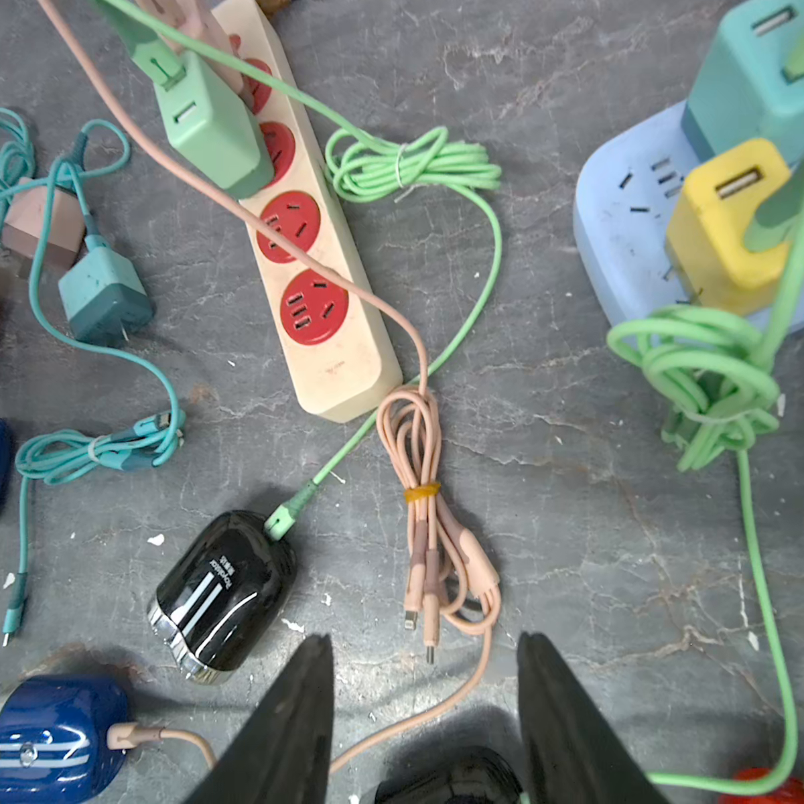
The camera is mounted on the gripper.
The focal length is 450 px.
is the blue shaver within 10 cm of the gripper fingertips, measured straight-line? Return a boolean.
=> False
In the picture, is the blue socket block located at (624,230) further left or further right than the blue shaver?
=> Right
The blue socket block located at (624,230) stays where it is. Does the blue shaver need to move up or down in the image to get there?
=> Up
